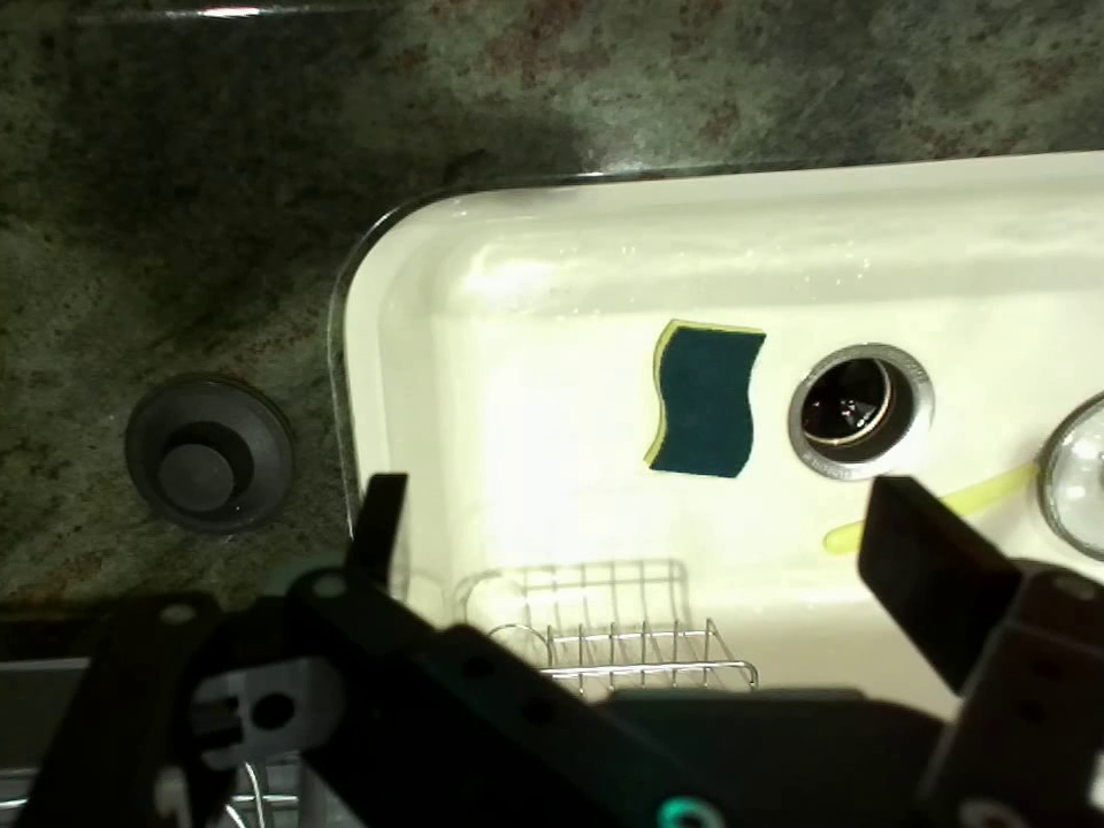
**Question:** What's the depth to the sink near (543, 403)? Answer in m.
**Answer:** 0.645

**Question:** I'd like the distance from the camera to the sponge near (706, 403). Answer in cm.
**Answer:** 64.8

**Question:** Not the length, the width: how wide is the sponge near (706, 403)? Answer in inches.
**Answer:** 2.8

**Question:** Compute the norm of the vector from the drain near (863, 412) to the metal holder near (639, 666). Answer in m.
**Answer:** 0.269

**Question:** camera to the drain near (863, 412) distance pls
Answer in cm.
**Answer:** 66.7

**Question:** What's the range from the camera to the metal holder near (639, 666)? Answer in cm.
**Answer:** 68.4

